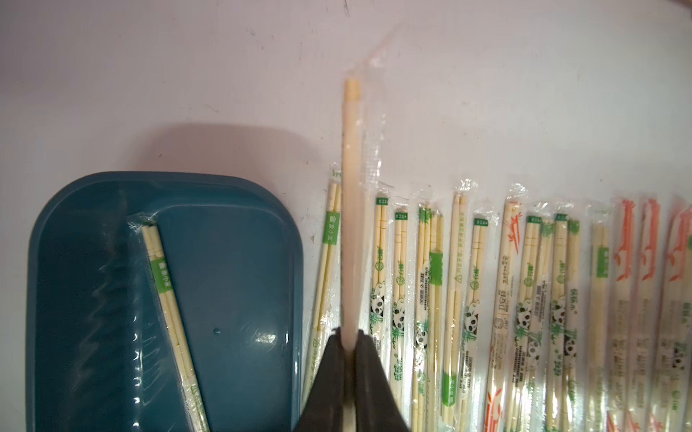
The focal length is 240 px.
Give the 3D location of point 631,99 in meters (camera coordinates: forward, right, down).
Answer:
(0.228, 0.270, -0.100)

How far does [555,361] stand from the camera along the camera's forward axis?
22.3 cm

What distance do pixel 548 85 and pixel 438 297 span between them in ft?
0.690

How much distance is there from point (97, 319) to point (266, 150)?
17.5 centimetres

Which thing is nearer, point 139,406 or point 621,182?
point 139,406

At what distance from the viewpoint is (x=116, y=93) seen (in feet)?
0.674

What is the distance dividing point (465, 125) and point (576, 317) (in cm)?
19.6

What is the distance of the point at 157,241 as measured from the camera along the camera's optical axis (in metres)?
0.205

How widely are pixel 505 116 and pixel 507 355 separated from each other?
0.675ft

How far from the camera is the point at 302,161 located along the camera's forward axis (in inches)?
8.39

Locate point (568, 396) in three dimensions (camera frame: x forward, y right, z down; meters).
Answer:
(0.224, 0.207, 0.160)

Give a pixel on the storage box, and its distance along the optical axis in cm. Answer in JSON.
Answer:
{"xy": [240, 261], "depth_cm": 21.1}

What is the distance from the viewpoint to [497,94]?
0.222 m

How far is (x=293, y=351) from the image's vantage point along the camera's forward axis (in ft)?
0.703

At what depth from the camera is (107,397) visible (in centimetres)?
18.7

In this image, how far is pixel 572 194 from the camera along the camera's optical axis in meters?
0.225
